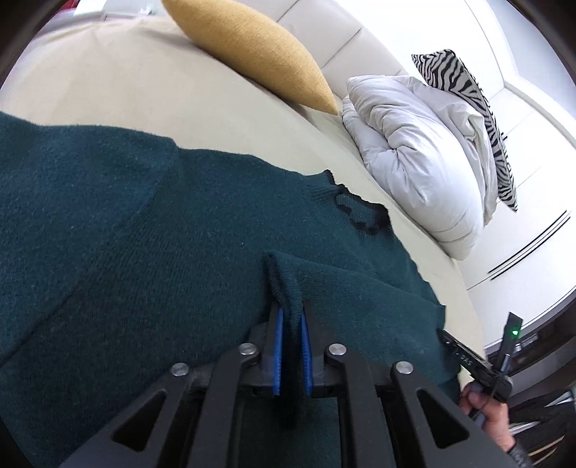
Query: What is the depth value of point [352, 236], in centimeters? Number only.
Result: 20.5
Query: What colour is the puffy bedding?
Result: The puffy bedding is white.
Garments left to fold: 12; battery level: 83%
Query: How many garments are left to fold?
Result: There are 12 garments left to fold.
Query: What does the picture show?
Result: A gripper is over a dark teal garment spread on a pale surface, with a mustard cushion-like item and white bedding behind it.
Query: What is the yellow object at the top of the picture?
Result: It looks like a pillow or cushion.
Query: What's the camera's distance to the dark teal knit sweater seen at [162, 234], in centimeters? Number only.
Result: 9.0
